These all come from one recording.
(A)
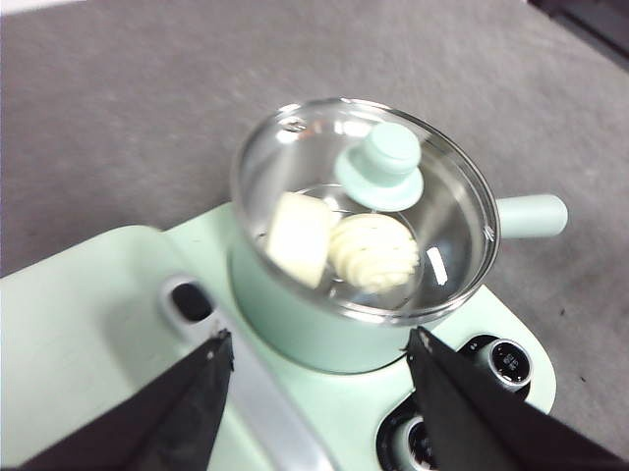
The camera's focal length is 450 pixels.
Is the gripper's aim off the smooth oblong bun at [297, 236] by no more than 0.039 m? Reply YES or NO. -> YES
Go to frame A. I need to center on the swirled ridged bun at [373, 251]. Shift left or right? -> right
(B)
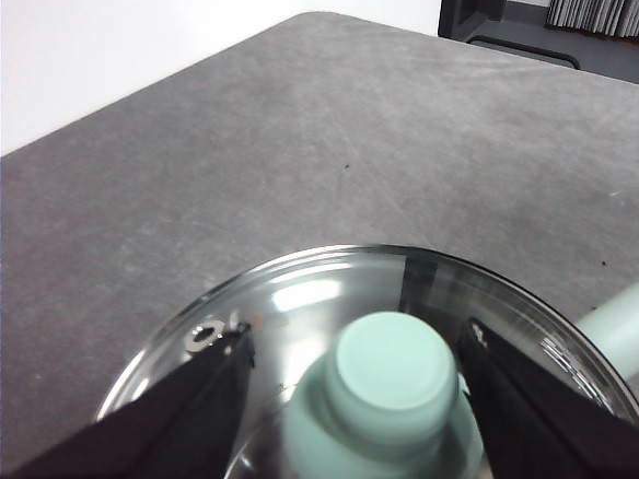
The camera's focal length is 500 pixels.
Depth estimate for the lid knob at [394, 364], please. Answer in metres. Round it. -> 0.11 m
